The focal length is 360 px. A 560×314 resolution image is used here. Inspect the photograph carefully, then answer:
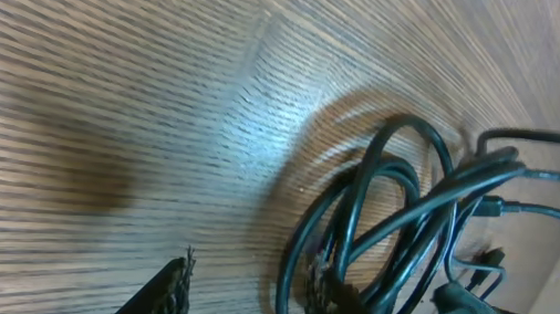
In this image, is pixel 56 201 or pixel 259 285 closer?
pixel 56 201

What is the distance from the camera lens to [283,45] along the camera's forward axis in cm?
11.5

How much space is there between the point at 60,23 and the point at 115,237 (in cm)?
5.8

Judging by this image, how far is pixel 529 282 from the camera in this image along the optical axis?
2.138 ft

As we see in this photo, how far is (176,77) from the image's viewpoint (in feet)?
0.311

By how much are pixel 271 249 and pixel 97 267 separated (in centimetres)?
6.9

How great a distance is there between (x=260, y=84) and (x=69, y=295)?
0.274 ft

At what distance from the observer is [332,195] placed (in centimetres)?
15.8

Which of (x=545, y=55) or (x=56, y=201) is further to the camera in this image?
(x=545, y=55)

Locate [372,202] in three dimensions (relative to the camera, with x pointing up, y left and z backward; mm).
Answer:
(-24, -47, -189)

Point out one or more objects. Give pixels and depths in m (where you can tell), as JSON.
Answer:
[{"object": "table", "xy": [64, 84], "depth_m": 0.078}, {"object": "cables", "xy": [386, 190]}]

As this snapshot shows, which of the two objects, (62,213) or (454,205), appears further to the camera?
(454,205)

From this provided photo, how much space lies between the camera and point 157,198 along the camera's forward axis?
4.10 inches

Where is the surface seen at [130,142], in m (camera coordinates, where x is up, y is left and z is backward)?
(0.004, 0.040, -0.092)

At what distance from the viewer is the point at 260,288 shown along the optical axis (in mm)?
153

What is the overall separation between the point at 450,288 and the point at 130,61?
22.7 centimetres

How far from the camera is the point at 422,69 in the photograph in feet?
0.572

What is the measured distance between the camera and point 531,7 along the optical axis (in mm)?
231
